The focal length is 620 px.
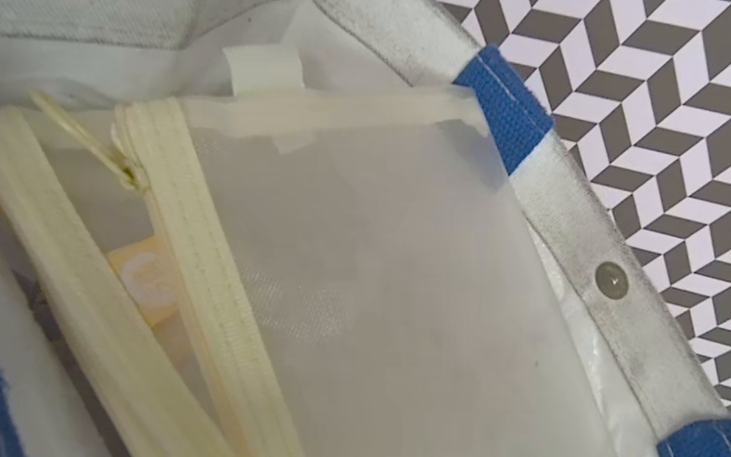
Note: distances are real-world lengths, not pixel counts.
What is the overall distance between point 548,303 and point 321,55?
12.2 cm

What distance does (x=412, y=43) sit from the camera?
9.06 inches

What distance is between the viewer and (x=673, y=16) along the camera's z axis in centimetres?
30.1

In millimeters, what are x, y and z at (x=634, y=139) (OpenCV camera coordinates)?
(163, -50, 354)

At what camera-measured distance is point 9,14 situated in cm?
15.5

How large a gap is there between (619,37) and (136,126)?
0.261m

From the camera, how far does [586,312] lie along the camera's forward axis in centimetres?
24.7

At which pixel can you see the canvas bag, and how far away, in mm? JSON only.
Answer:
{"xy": [67, 12], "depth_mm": 164}

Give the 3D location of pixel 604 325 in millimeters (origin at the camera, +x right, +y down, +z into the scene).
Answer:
(97, 36, 243)

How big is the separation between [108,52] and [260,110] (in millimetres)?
42

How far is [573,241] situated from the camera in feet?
0.792

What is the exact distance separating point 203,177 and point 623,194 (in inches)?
11.72

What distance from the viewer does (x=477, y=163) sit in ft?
0.767

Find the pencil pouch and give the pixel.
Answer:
(373, 340)

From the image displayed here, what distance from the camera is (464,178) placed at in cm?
23.0

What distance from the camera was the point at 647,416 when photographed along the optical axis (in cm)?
23.4
